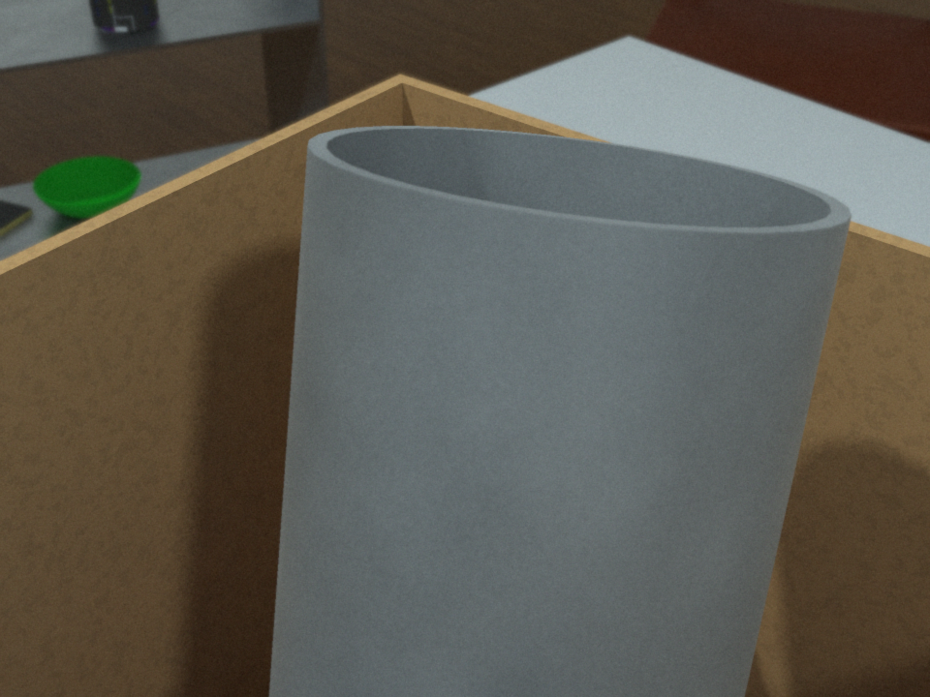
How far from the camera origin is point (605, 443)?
0.503ft

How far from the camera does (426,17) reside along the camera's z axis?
117.46 inches

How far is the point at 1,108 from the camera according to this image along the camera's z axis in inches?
97.40

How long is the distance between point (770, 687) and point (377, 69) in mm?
2501

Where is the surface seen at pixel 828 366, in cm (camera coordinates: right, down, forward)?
(8.8, 0.4, 27.0)

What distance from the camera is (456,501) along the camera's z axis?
15.9cm

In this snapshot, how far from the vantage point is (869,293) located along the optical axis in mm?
254

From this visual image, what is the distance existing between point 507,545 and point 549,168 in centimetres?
9.4

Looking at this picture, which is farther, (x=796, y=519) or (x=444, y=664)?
(x=796, y=519)

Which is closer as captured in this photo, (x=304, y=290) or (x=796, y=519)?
(x=304, y=290)

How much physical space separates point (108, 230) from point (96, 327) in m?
0.023

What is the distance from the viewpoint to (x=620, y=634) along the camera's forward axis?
6.46 inches

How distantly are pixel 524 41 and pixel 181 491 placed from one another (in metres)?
2.698

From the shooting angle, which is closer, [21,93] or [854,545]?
[854,545]

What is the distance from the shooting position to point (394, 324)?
0.515ft

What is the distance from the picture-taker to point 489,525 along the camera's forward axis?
158 millimetres

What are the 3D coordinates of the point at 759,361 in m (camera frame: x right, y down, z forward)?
(0.042, 0.002, 0.158)

